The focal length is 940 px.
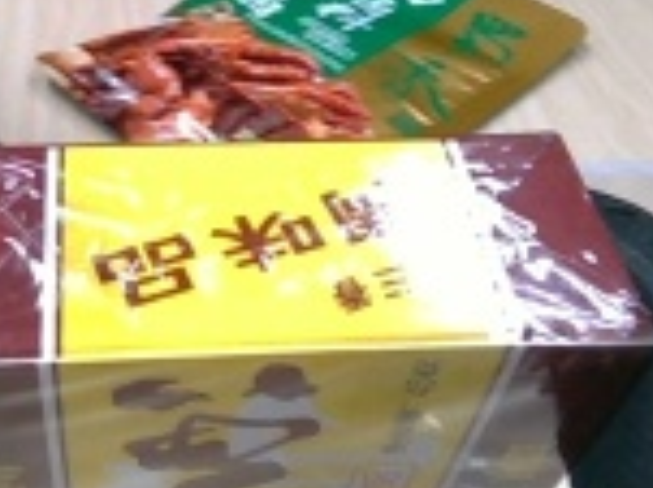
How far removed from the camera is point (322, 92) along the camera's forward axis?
16.47 inches

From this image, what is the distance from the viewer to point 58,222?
0.245 feet

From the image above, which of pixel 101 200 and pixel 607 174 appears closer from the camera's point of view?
pixel 101 200

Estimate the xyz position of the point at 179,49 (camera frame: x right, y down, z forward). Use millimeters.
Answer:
(-68, -89, 424)

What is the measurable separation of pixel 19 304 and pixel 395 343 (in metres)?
0.029

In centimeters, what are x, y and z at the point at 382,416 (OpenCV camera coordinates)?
(0.4, 1.4, 8.0)

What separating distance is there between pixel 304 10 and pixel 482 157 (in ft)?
1.277

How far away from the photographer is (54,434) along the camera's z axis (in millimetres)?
74

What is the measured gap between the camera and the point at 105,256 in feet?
0.241

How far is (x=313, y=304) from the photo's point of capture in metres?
0.074

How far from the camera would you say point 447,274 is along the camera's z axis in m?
0.078

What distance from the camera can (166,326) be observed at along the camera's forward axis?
71 millimetres

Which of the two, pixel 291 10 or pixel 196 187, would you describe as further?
pixel 291 10

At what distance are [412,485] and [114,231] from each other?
0.037m

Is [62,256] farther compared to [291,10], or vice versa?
[291,10]

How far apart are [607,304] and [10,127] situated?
0.355m

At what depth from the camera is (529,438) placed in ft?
0.285

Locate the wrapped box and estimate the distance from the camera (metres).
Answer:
(270,386), 0.074 metres
